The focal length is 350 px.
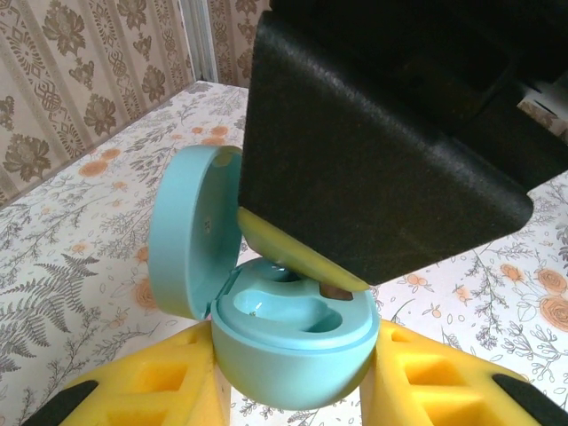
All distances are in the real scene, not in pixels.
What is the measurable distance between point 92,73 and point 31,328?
1.385 ft

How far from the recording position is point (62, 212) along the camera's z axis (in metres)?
0.446

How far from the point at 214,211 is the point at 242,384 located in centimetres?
4.6

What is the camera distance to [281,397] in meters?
0.068

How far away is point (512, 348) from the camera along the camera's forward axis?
305 millimetres

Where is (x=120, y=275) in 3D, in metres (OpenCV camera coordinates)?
(-0.179, 0.067, 0.369)

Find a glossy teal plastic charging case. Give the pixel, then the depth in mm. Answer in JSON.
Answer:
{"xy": [293, 355], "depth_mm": 64}

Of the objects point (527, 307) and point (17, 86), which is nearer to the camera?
point (527, 307)

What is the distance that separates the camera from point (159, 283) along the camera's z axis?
0.066 m

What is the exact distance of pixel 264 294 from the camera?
0.285 feet

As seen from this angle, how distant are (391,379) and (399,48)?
0.057 meters

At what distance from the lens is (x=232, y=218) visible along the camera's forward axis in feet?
0.365

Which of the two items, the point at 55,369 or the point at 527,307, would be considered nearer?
the point at 55,369

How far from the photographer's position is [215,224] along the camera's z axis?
100 millimetres

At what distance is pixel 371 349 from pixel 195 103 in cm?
67.5

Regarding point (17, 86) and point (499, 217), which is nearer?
point (499, 217)

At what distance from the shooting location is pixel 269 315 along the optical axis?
0.085 metres

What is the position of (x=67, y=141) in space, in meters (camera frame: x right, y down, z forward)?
(-0.355, -0.116, 0.552)
